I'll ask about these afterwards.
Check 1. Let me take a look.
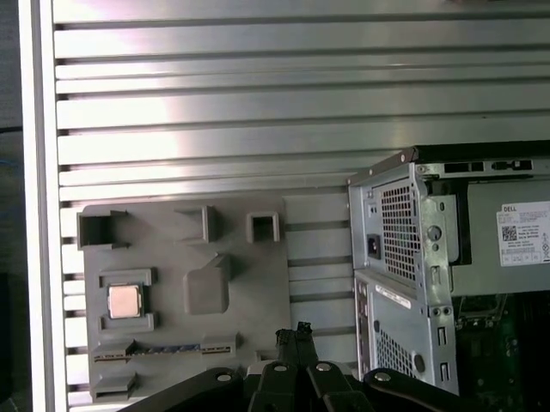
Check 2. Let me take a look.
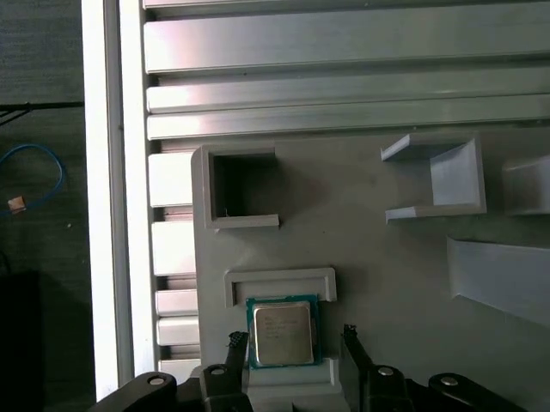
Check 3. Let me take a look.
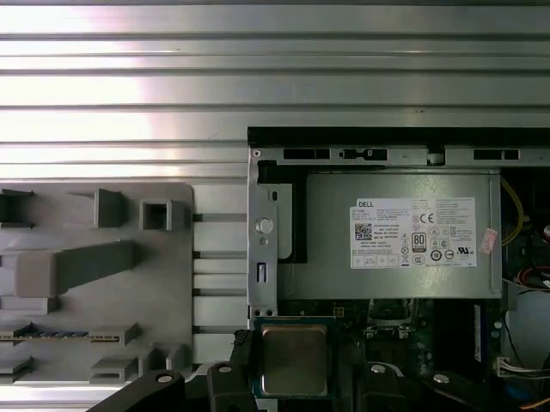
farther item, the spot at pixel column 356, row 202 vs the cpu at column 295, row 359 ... The spot at pixel column 356, row 202
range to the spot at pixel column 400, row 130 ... 7.7 inches
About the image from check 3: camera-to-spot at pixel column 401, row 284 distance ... 8.1 inches
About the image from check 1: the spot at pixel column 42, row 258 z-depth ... 14.5 inches
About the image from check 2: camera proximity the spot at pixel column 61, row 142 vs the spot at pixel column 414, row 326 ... The spot at pixel column 414, row 326
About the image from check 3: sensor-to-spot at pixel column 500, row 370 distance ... 12.6 inches
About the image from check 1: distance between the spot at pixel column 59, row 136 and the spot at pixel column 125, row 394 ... 11.2 inches
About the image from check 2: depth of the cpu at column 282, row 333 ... 6.8 inches
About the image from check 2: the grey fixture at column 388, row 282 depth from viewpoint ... 7.4 inches
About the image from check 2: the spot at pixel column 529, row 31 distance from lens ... 7.9 inches
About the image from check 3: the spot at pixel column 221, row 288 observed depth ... 14.3 inches
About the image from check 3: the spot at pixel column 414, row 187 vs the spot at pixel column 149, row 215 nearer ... The spot at pixel column 414, row 187
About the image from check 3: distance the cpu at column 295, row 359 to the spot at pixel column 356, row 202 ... 3.9 inches
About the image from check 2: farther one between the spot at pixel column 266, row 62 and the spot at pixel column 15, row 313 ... The spot at pixel column 15, row 313
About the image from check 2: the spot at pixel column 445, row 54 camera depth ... 7.9 inches
